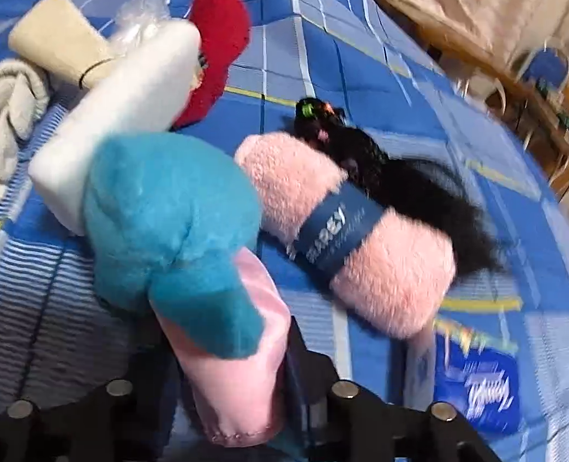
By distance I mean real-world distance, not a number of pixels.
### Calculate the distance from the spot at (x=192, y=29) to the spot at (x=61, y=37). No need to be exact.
about 98 mm

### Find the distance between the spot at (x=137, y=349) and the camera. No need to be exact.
about 116 mm

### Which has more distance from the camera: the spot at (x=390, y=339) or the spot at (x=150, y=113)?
the spot at (x=390, y=339)

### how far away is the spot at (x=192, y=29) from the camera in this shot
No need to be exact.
about 118 mm

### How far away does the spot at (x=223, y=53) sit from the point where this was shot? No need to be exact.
about 179 mm

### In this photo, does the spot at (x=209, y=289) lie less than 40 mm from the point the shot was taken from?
no

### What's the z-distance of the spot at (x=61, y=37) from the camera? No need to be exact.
about 140 mm

